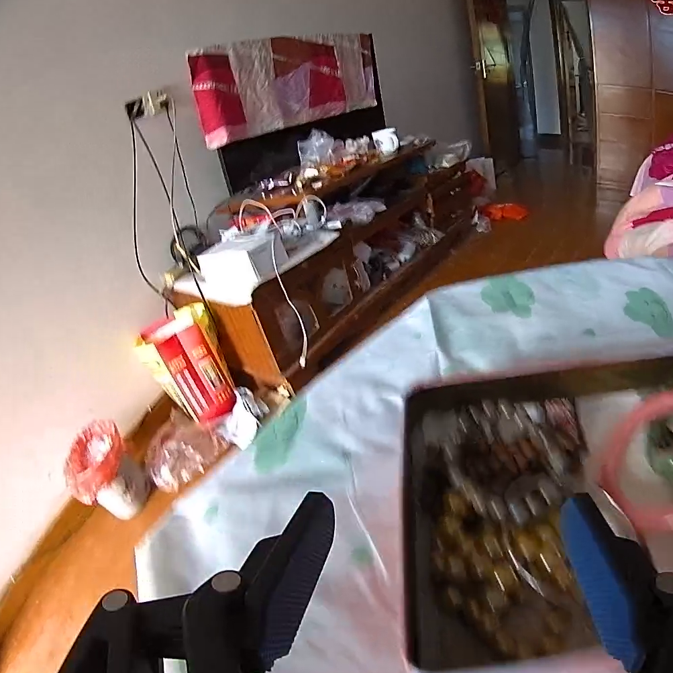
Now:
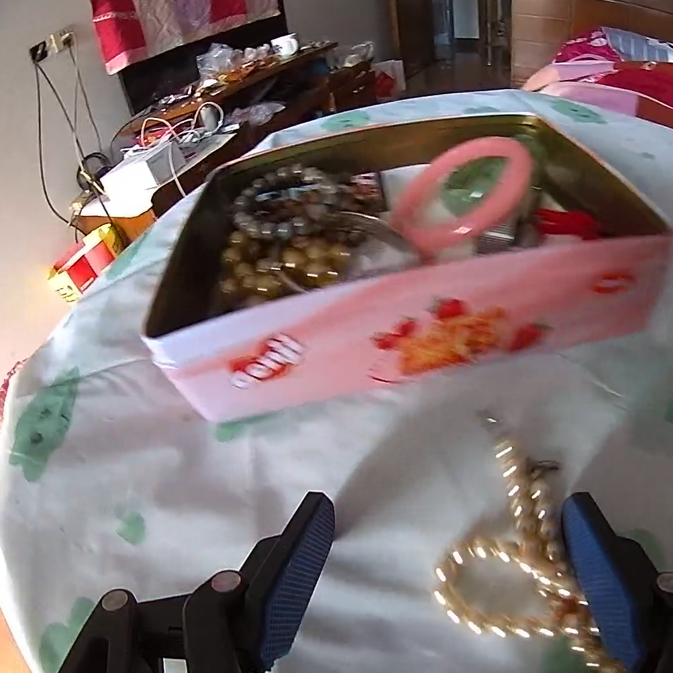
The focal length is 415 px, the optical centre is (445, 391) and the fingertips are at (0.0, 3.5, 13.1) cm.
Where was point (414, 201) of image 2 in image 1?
[620, 456]
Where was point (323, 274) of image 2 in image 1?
[557, 563]
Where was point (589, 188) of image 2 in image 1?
out of view
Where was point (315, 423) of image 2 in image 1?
out of view
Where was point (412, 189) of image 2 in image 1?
[615, 436]
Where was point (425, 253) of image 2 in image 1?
[638, 530]
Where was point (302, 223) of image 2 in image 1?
[531, 500]
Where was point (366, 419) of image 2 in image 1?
out of view
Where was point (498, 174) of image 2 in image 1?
out of view
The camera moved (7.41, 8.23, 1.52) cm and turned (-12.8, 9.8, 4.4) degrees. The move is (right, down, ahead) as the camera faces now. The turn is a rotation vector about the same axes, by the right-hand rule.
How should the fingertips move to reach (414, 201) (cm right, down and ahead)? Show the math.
In image 1: (620, 456)
Lens distortion: too large to triangulate
Depth by eye ≈ 20.5 cm
Right of the camera ≈ -1.7 cm
Down from the camera ≈ -10.2 cm
From the fingertips = (right, down, depth) - fingertips = (-1.7, -10.2, 20.5) - (0.0, 3.5, 13.1) = (-1.7, -13.7, 7.4) cm
Is that point where the fingertips would close? no
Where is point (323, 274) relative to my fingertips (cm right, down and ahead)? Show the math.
In image 1: (557, 563)
Lens distortion: too large to triangulate
Depth by eye ≈ 16.4 cm
Right of the camera ≈ -5.2 cm
Down from the camera ≈ -4.9 cm
From the fingertips = (right, down, depth) - fingertips = (-5.2, -4.9, 16.4) - (0.0, 3.5, 13.1) = (-5.2, -8.4, 3.3) cm
Is that point where the fingertips would close? no
